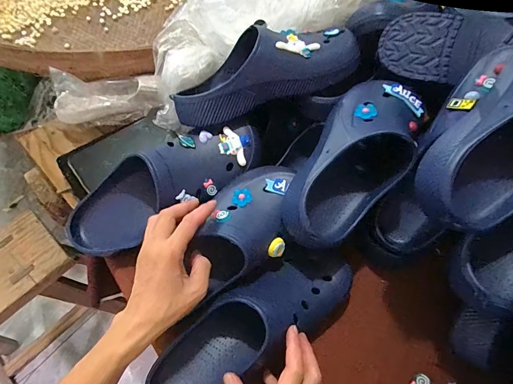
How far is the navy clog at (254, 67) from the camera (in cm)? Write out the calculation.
Opposite edges: (171, 97), (354, 37)
Real size ≈ 27.1 cm
Apparent size = √((354 − 171)² + (97 − 37)²) = 193 px
Focal length ≈ 340 px
Depth = focal length × real size / apparent size = 340 × 27.1 / 193 = 47.7 cm
